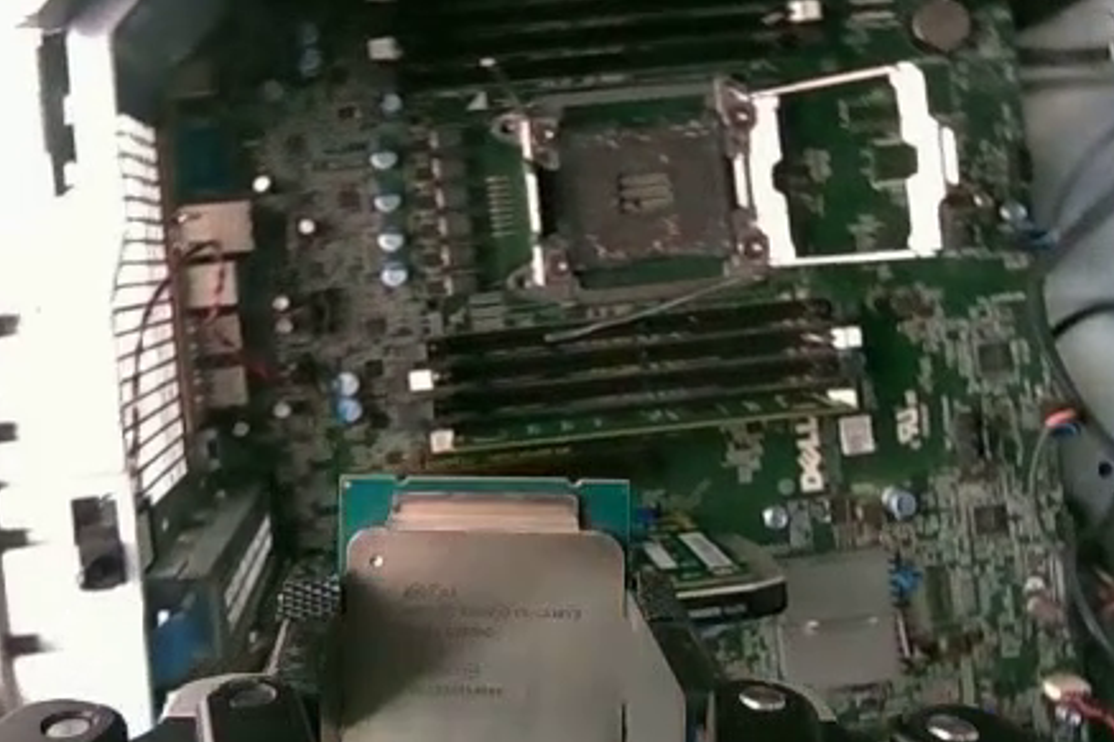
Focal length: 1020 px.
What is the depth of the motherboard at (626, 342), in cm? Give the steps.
True span ≈ 29.7 cm
Opposite edges: (202, 367), (1029, 320)
Span in the image = sqrt((1029 - 202)^2 + (367 - 320)^2) = 828 px
Depth = focal length * true span / span in the image = 1020 * 29.7 / 828 = 36.6 cm
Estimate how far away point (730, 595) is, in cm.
29.0
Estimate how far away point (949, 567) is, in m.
0.362
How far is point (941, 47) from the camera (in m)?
0.361
